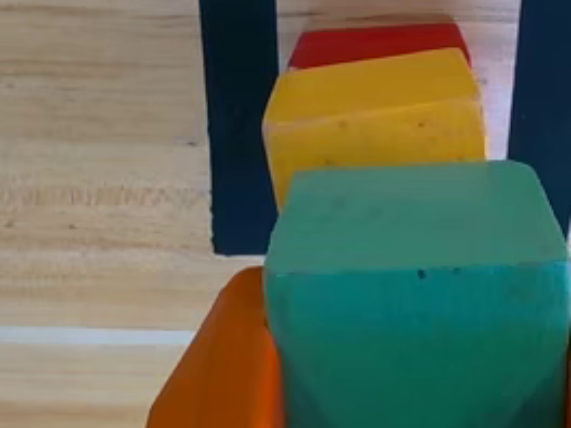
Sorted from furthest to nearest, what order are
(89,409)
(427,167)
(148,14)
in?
(89,409) > (148,14) > (427,167)

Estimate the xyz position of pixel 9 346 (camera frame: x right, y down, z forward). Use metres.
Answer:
(-0.086, 0.042, 0.273)

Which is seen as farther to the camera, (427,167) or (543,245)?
(427,167)

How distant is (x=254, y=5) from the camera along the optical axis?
222mm

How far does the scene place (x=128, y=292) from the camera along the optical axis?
26.1cm

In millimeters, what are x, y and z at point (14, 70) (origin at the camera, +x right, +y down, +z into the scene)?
(-72, -38, 236)

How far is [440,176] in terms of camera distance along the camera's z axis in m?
0.141

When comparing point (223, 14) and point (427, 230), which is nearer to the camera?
point (427, 230)

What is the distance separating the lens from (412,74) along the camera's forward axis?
165 millimetres

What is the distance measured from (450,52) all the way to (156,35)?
86 millimetres

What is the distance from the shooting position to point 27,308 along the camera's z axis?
26.7cm

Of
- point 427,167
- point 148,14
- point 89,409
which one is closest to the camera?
point 427,167

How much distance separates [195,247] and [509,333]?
148mm

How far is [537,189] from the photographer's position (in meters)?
0.132

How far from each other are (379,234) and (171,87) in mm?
124

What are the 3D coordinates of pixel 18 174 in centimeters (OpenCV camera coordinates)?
(-7.5, -1.1, 24.8)

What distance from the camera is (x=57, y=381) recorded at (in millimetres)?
277

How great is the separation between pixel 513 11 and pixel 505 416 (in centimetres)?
12.7

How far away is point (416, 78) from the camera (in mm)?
162

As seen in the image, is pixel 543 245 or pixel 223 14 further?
pixel 223 14

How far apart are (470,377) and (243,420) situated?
34mm

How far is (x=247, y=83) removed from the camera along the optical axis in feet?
0.755
